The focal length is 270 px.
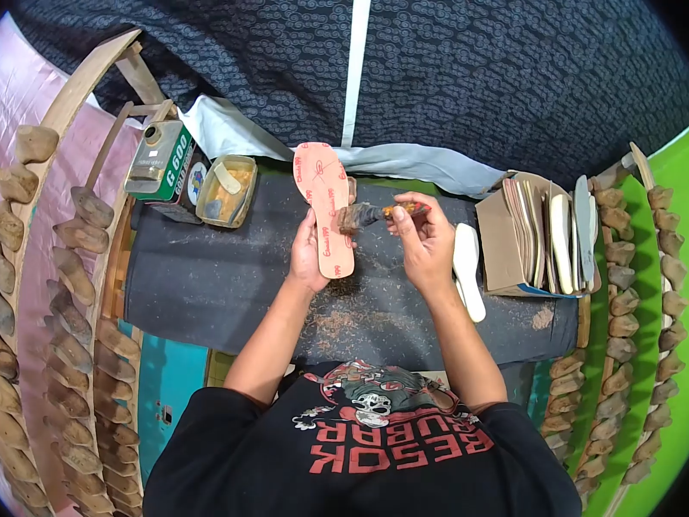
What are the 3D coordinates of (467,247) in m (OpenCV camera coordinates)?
(0.328, -0.030, 0.655)

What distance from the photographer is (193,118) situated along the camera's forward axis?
0.574m

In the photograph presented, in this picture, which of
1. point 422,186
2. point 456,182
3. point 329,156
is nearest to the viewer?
point 329,156

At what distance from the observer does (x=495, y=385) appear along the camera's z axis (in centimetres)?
33.4

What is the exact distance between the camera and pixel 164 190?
0.413m

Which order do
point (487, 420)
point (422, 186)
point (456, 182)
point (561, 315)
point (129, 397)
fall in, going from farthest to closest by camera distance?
1. point (422, 186)
2. point (456, 182)
3. point (561, 315)
4. point (129, 397)
5. point (487, 420)

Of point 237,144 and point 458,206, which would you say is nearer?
point 458,206

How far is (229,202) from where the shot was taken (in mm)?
632

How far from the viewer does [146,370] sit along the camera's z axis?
0.749 meters

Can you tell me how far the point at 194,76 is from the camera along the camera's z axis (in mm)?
518

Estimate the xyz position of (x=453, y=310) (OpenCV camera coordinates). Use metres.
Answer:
(0.150, 0.071, 0.338)

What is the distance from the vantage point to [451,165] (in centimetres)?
85.2

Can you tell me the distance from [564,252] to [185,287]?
95.4 cm

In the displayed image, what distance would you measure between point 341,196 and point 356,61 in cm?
30.9

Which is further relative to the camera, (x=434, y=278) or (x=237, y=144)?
(x=237, y=144)

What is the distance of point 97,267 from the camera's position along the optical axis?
1.314 ft

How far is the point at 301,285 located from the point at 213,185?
399 mm

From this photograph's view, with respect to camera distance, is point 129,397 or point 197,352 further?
point 197,352

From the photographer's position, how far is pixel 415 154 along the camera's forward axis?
0.823 m

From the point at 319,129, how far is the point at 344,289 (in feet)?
1.449

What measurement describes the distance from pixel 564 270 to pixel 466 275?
27.7 cm

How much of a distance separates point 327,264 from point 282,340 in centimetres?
14.6

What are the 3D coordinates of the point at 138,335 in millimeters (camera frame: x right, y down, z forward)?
(-583, 222, 565)
